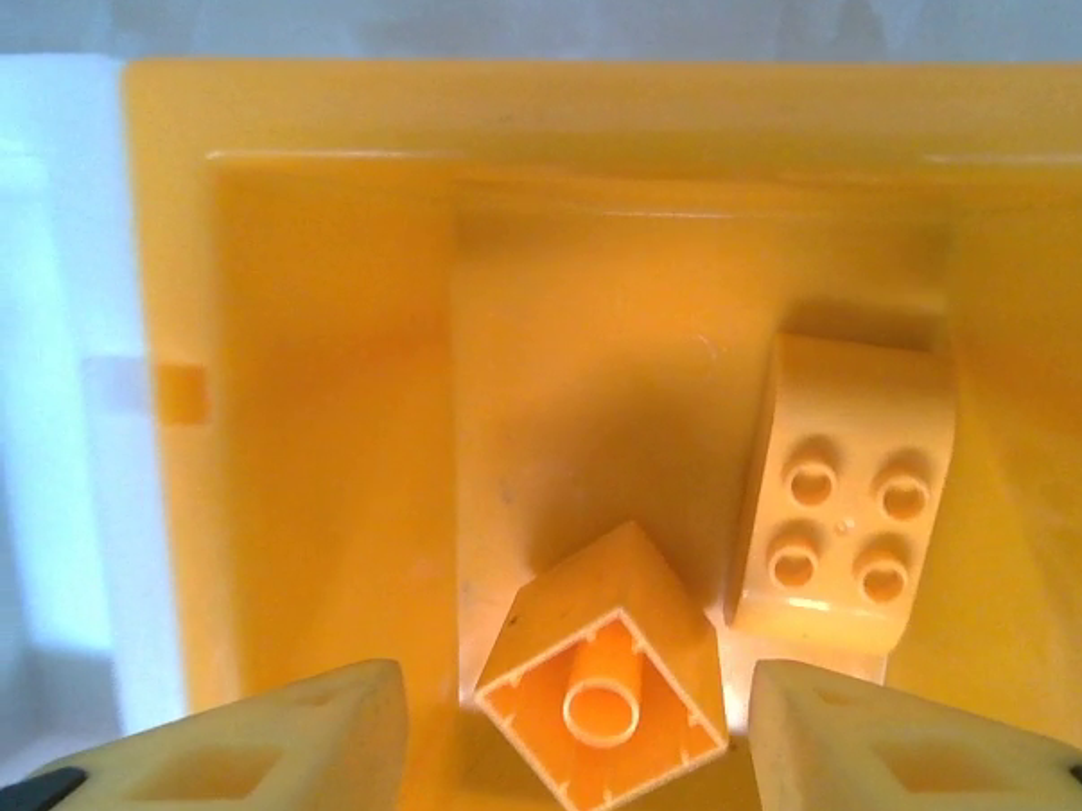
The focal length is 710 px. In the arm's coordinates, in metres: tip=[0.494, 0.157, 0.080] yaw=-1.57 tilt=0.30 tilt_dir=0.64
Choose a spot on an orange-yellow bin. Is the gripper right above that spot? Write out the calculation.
Orange-yellow bin: pixel (307, 347)
Going straight down, the gripper lands at: (608, 593)
Offset right in the image ≈ -0.038 m
Offset up in the image ≈ 0.044 m
Image right, in the arm's axes = (cos(yaw), sin(yaw)) = (cos(-1.57), sin(-1.57)) = (0.001, -1.000)
Image up, in the arm's axes = (-sin(yaw), cos(yaw)) = (1.000, 0.001)
Move = offset right × image right + offset up × image up = -0.038 × (0.001, -1.000) + 0.044 × (1.000, 0.001) = (0.044, 0.038) m
Goal = tip + move = (0.494, 0.157) + (0.044, 0.038) = (0.538, 0.195) m
Distance to move = √(0.044² + 0.038²) = 0.058 m
Lined up (within 0.02 m)? 0.058 ≥ 0.02, so no
